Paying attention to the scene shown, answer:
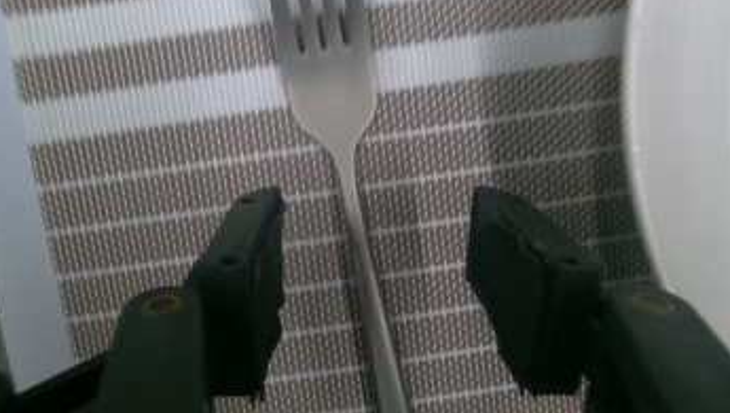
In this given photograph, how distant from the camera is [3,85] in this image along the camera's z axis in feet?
0.377

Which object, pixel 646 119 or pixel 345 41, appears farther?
pixel 345 41

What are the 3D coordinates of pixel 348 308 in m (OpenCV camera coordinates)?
(-0.005, 0.029, 0.133)

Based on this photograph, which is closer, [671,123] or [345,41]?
[671,123]

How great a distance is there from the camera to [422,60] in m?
0.124

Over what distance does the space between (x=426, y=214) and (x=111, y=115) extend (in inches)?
3.56

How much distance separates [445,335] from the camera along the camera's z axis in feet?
0.449

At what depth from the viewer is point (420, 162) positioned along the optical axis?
128mm

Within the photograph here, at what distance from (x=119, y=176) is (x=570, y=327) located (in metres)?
0.113

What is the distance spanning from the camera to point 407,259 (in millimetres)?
132

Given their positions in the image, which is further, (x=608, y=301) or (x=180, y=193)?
(x=180, y=193)

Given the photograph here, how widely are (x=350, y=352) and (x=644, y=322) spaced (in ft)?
0.285

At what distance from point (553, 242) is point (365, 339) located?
0.233 ft

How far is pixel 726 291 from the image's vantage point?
11.0 cm

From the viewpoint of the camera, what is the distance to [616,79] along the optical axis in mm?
129

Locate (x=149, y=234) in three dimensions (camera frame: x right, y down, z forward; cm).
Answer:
(-6.0, 0.8, 12.5)

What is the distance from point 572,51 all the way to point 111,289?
0.144 metres

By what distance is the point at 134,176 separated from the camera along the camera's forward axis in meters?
0.122

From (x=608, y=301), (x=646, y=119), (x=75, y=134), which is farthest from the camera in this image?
(x=75, y=134)

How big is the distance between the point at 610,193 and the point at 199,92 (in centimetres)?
11.8

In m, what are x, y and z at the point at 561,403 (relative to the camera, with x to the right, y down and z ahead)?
(0.059, 0.059, 0.143)

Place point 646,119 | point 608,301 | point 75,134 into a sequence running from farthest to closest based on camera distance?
point 75,134, point 646,119, point 608,301

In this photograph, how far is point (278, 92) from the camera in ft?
0.400
